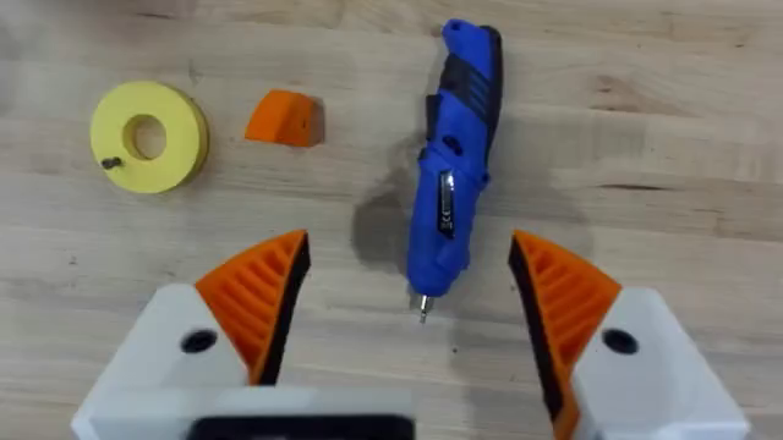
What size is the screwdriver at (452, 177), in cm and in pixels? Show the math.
Actual size: about 20.4 cm
Edge pixels: (435, 299), (474, 24)
Size in the image = sqrt((474 - 435)^2 + (299 - 24)^2) = 278 px
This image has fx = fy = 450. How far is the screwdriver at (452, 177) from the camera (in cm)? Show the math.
Depth = focal length * actual size / size in the image = 450 * 20.4 / 278 = 33.0 cm
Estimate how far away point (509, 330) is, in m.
0.38
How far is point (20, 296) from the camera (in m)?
0.39
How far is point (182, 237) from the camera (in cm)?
38.1
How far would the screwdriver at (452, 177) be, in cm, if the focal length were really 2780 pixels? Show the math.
Depth = focal length * actual size / size in the image = 2780 * 20.4 / 278 = 204.0 cm
